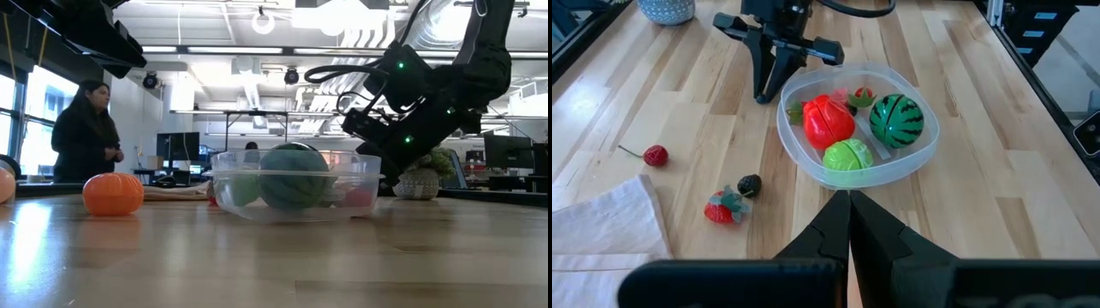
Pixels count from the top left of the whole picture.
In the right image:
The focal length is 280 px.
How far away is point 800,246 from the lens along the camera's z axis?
6.3cm

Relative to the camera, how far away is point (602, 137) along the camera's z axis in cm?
34.5

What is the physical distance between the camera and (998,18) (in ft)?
1.876

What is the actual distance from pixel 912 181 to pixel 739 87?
0.926 ft

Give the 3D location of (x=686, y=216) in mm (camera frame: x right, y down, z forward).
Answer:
(-148, 60, 286)

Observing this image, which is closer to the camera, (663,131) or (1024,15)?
(663,131)

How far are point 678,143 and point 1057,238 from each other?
1.447ft

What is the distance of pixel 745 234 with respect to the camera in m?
0.277

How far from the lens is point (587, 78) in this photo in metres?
0.413

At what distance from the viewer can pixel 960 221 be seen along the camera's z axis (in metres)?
0.293

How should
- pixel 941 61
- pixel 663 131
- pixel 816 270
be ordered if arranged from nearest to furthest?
pixel 816 270 → pixel 663 131 → pixel 941 61

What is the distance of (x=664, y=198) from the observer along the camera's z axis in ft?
0.976

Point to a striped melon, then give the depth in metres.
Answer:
(896,120), 0.297 metres

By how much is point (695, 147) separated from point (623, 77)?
199 mm

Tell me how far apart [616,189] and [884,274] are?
33.2 centimetres

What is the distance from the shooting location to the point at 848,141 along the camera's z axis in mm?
296

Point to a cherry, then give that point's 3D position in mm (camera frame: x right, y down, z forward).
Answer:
[654, 154], at (-200, -4, 316)

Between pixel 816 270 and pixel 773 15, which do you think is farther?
pixel 773 15

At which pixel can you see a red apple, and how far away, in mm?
(828,120), 305 mm

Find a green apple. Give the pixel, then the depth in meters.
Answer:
(847, 156), 0.282 meters

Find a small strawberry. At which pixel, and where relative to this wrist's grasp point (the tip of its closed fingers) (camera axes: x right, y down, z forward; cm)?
(862, 92), offset (3.3, -10.2, 24.3)

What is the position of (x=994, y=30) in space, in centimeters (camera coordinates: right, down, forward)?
(33.5, -25.7, 55.3)
